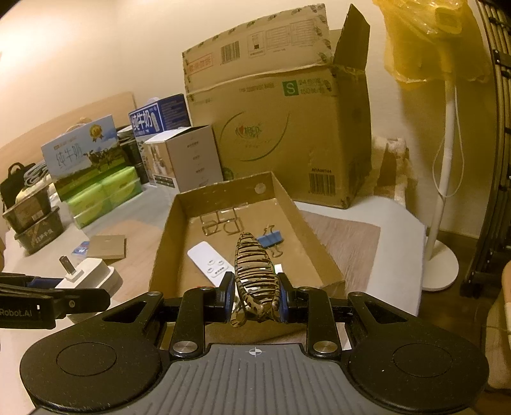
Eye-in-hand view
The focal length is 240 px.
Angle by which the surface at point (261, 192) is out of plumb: 6°
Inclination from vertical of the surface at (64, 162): 1°
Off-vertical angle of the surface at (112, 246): 65°
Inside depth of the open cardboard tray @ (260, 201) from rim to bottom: 6.0cm
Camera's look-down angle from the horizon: 29°
